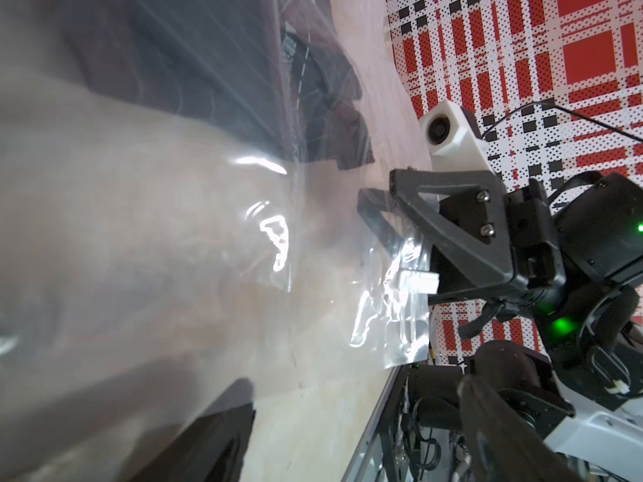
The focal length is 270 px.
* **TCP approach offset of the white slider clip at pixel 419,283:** 0.06 m
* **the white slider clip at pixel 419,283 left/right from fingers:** 0.04 m right
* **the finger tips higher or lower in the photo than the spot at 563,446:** higher
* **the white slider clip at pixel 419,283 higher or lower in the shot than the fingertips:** higher
